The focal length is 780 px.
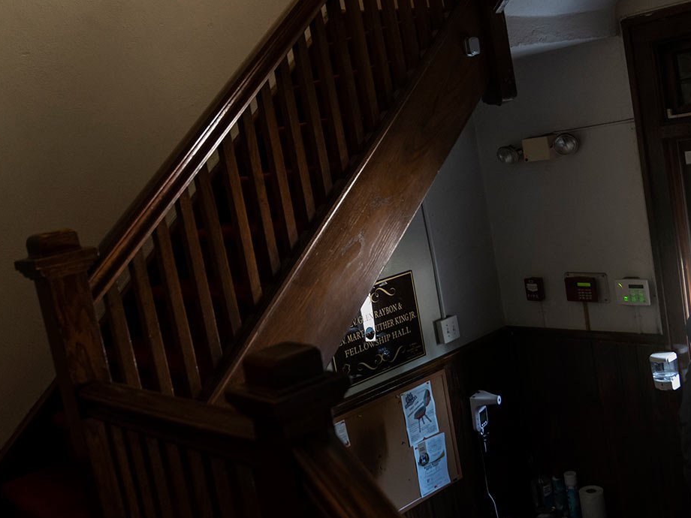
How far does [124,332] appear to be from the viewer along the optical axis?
2.06 metres

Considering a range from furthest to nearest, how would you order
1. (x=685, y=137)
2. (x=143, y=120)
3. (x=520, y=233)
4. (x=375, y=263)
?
(x=520, y=233)
(x=685, y=137)
(x=143, y=120)
(x=375, y=263)

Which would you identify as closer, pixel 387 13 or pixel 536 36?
pixel 387 13

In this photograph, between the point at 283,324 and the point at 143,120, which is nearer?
the point at 283,324

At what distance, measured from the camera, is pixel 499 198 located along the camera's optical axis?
4.97 meters

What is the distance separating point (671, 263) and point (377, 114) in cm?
223

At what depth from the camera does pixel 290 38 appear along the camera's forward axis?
246 cm

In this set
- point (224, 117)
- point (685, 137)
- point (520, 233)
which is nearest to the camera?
point (224, 117)

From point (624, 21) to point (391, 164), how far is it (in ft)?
6.75

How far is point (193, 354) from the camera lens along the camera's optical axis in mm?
2209

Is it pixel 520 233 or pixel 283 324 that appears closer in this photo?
pixel 283 324

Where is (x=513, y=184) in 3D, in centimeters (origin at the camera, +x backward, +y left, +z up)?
(-487, -105, 47)

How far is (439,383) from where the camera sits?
15.1 feet

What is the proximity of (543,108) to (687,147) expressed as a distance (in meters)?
0.85

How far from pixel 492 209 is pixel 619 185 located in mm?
907

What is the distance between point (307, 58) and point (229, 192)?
0.56m

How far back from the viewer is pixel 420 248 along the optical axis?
4599 mm

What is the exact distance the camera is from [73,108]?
10.5 feet

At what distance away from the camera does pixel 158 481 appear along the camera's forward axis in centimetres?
173

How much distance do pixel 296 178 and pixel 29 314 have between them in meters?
1.27

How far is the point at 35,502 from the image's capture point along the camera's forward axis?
266 cm

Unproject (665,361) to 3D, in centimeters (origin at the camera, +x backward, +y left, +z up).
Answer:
(-412, -169, -54)

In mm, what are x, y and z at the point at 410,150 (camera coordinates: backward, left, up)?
(-2898, -241, 403)
